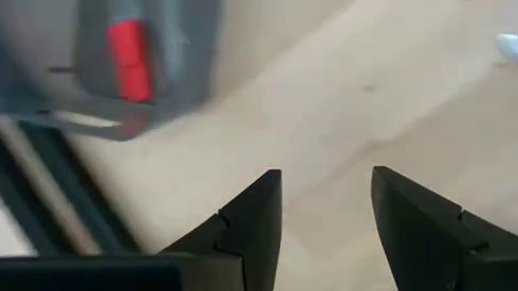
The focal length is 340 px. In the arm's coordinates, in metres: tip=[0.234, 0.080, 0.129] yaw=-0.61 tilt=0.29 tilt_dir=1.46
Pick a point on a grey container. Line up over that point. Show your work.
Grey container: pixel (14, 42)
Where the gripper would land: (334, 128)
Error right in the image ≈ -0.269 m
Error up in the image ≈ 0.068 m
Image right, in the arm's axes = (cos(yaw), sin(yaw)) = (cos(-0.61), sin(-0.61)) = (0.820, -0.573)
Image up, in the arm's axes = (-sin(yaw), cos(yaw)) = (0.573, 0.820)
Move = error right × image right + error up × image up = -0.269 × (0.820, -0.573) + 0.068 × (0.573, 0.820) = (-0.182, 0.210) m
Goal = tip + move = (0.234, 0.080) + (-0.182, 0.210) = (0.052, 0.290) m
Distance to move = √((-0.182)² + 0.210²) = 0.278 m
Already lined up (within 0.02 m)? 0.278 ≥ 0.02, so no
